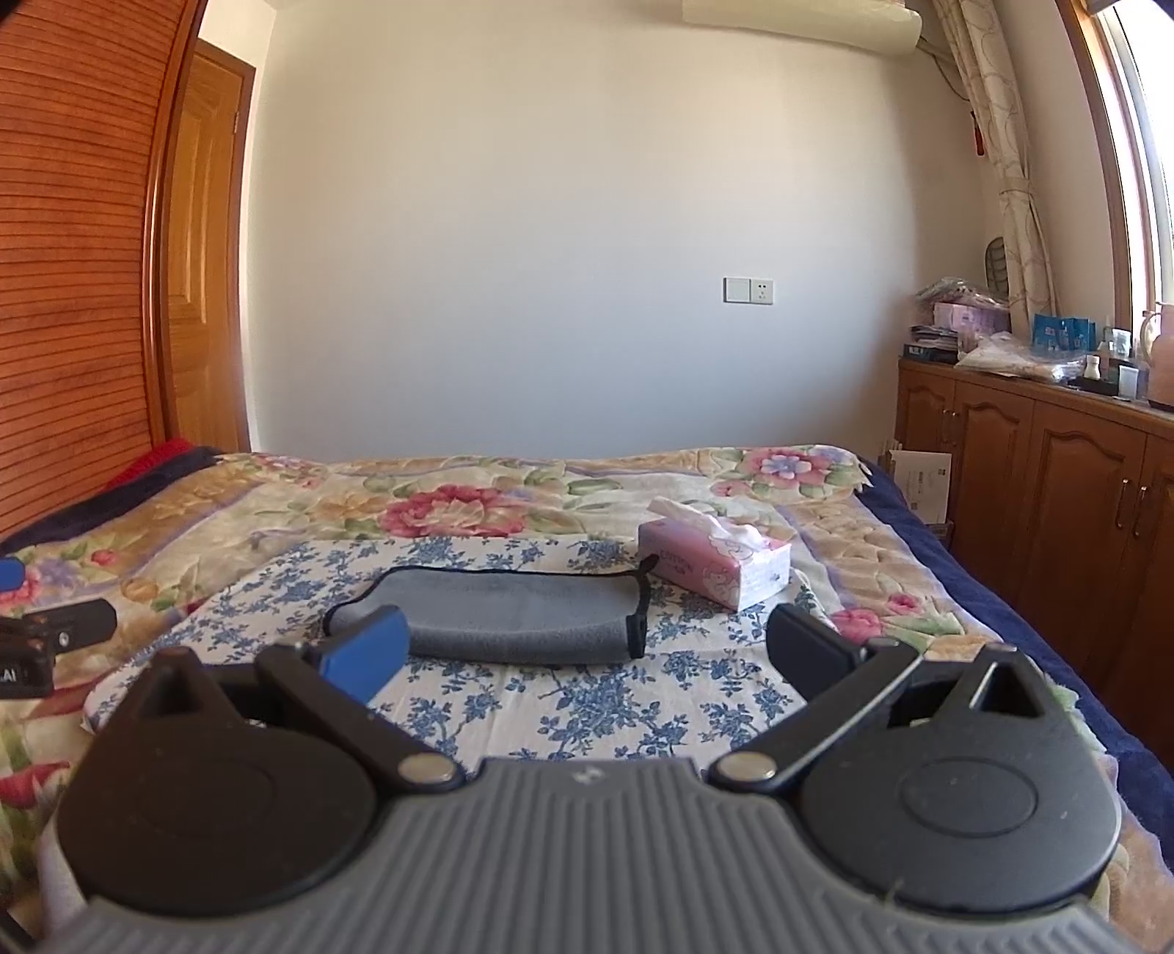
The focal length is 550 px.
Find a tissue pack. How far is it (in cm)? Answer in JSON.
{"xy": [735, 574], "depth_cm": 51.5}
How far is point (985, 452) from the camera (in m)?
1.198
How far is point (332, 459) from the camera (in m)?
1.975
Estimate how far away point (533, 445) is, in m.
1.907
